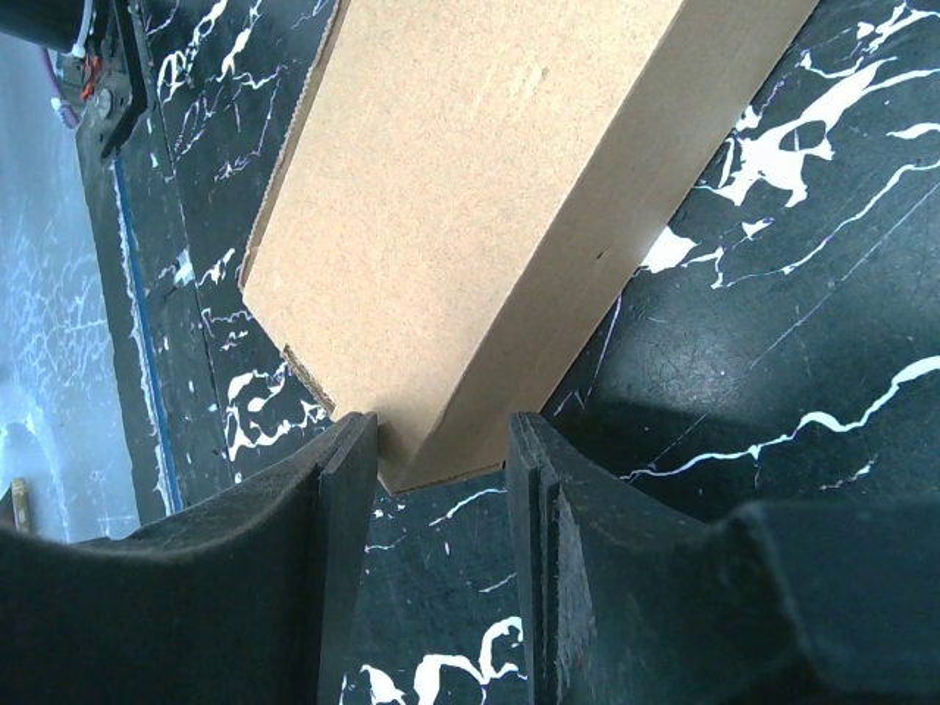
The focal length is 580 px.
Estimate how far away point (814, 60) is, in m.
0.132
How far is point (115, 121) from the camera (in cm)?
38.3
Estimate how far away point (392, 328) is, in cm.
14.6
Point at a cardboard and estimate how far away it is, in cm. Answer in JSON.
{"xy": [491, 157], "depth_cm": 12.7}
